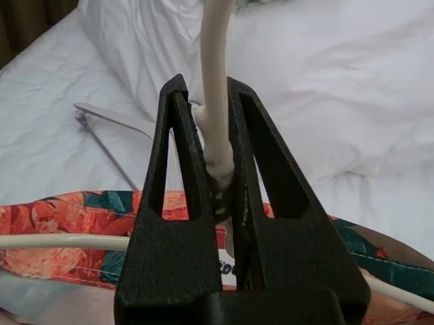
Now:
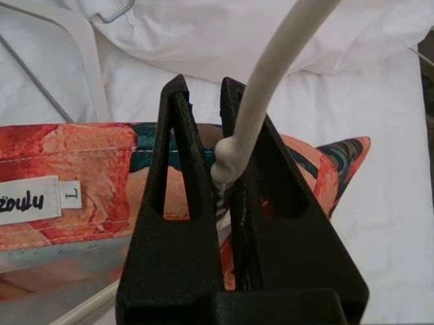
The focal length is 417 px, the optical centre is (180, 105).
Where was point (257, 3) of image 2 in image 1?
[304, 119]
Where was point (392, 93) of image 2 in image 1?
[432, 193]
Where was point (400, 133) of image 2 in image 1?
out of view
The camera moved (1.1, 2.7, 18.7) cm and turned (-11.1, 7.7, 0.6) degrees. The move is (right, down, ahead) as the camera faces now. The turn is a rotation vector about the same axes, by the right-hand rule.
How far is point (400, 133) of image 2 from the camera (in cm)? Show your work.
Same point in image 1: out of view, so can't triangulate
Depth by eye ≈ 77.7 cm
